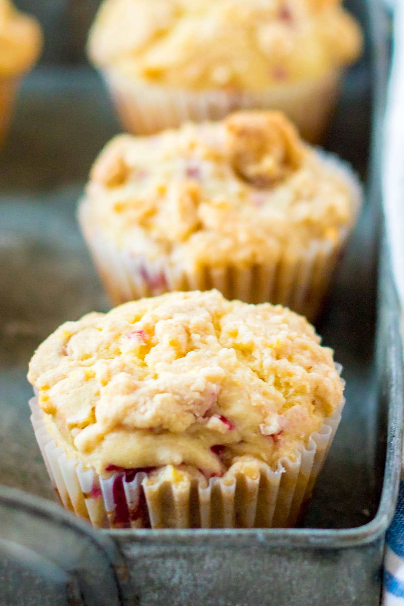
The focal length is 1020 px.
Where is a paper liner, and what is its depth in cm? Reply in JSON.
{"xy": [187, 496], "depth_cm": 22.2}
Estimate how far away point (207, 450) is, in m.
0.225
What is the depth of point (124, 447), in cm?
22.0
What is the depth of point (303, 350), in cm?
24.1
